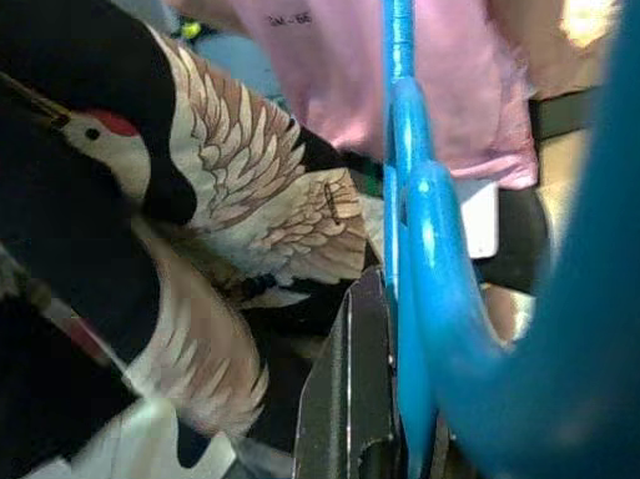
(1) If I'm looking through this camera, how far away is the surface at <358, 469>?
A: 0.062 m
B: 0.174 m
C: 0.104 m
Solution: A
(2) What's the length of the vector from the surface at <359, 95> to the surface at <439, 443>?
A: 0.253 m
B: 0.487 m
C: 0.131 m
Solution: B
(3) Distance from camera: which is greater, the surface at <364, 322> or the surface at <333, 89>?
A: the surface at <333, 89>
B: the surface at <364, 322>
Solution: A
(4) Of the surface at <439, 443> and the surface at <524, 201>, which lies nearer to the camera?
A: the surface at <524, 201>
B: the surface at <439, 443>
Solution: B
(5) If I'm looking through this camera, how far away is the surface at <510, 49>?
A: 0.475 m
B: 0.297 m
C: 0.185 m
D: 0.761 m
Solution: A
